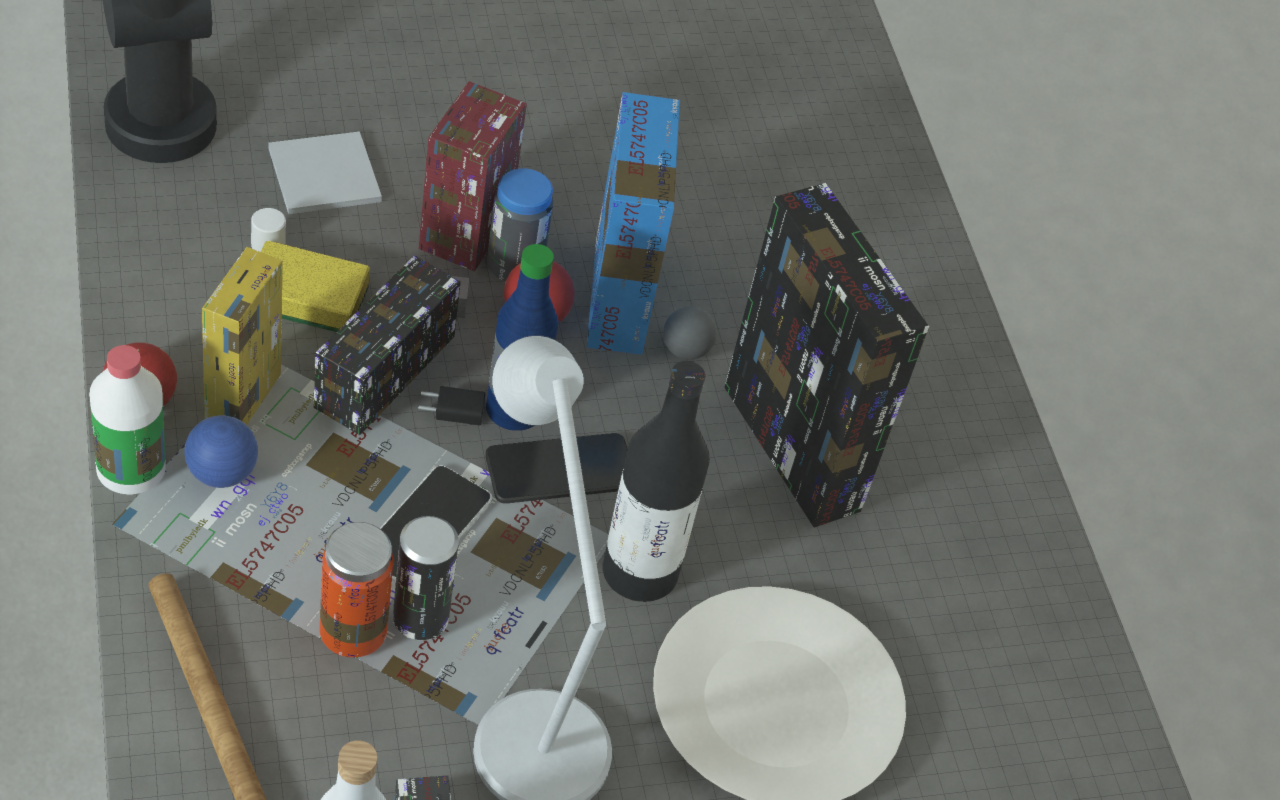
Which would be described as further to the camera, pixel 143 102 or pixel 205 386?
pixel 143 102

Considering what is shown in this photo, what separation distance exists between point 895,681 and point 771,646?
0.404 ft

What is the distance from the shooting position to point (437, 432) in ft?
7.179

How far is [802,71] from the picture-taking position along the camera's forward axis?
8.590 ft

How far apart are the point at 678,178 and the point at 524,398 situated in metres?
0.755

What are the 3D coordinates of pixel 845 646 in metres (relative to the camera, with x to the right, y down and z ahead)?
(0.198, 0.238, 2.077)

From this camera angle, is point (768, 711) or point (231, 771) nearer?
point (231, 771)

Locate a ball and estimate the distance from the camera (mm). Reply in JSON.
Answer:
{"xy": [221, 451], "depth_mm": 2056}

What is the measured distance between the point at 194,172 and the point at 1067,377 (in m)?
1.626

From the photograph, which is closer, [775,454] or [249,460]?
[249,460]

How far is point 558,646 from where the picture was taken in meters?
2.046

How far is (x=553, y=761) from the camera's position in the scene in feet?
6.382

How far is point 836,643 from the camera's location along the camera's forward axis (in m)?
2.079

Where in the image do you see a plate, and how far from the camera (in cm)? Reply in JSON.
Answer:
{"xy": [779, 696], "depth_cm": 204.0}

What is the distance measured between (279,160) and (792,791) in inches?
36.47

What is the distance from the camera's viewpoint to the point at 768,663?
206.2 centimetres

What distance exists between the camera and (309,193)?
236.2 cm

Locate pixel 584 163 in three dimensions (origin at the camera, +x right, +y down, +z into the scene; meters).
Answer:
(-0.064, -0.271, 2.464)

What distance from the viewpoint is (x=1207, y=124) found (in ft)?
12.842
